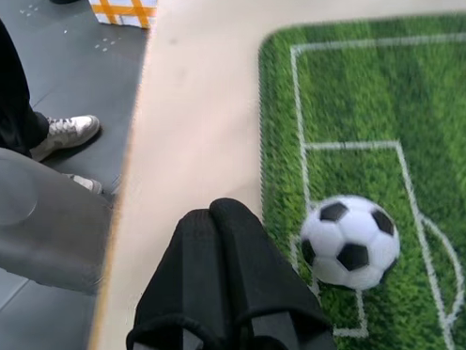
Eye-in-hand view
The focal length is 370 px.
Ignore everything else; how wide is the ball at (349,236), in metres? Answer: 0.023 metres
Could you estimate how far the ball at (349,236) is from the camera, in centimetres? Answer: 8.8 centimetres
